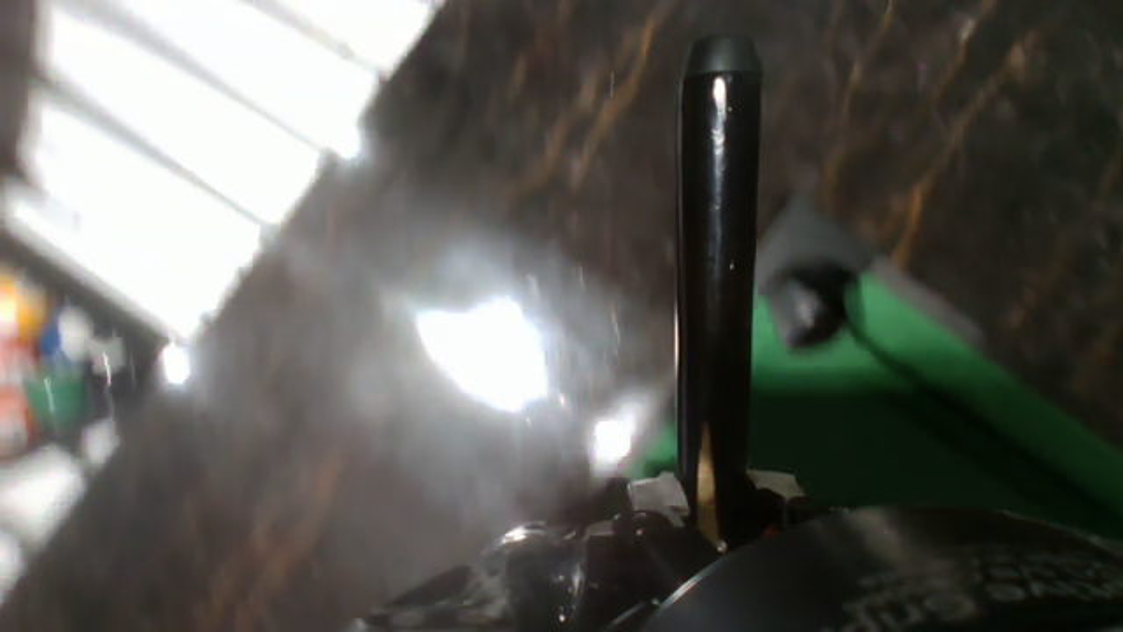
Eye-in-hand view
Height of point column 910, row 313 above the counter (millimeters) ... 74
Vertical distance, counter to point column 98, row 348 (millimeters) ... 16
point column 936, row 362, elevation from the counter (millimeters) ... 71
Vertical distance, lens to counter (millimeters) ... 359
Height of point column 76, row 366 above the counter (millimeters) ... 17
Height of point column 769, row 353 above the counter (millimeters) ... 60
